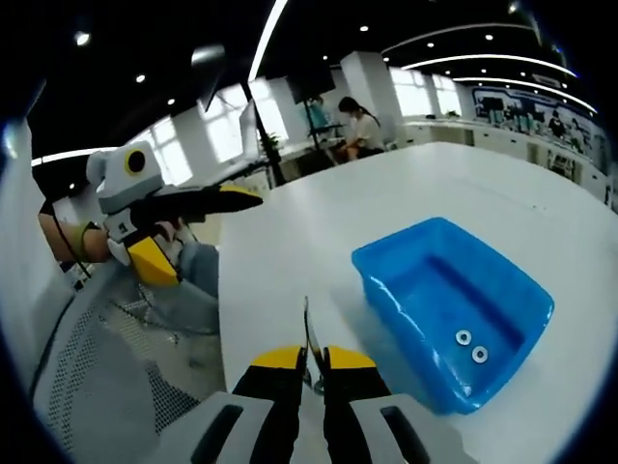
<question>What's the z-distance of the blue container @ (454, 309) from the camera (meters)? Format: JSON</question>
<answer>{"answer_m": 0.156}</answer>
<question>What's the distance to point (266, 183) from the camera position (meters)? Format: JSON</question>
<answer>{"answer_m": 0.611}</answer>
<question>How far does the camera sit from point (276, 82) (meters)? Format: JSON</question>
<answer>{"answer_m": 3.117}</answer>
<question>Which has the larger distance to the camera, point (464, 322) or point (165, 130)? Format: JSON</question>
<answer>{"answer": "point (165, 130)"}</answer>
